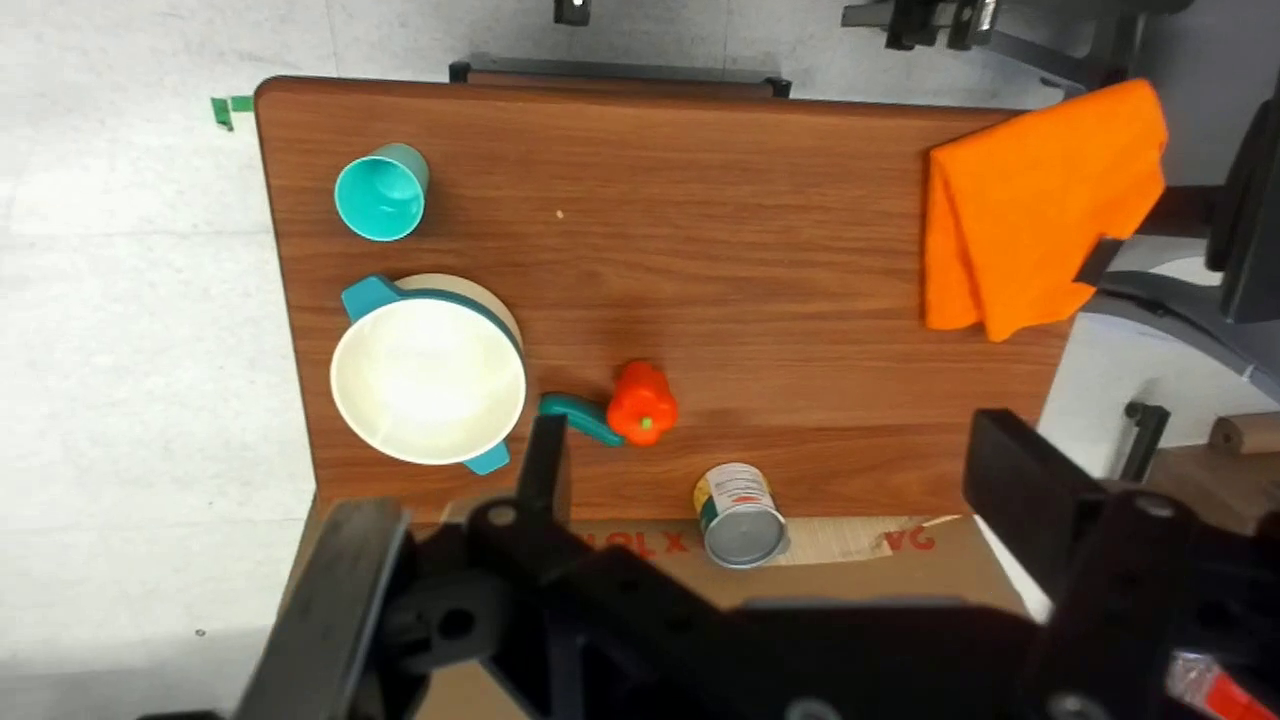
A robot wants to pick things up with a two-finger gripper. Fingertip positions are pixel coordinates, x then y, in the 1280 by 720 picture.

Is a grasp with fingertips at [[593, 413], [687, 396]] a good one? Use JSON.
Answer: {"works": true}

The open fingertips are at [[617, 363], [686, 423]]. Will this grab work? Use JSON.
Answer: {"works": true}

